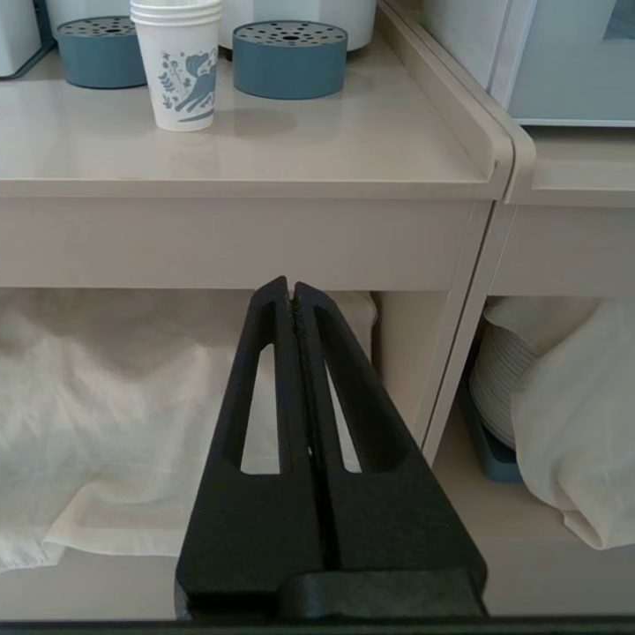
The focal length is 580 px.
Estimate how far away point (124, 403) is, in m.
0.716
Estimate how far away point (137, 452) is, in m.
0.741
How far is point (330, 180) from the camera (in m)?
0.430
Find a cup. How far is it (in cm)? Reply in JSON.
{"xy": [178, 66], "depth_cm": 46.8}
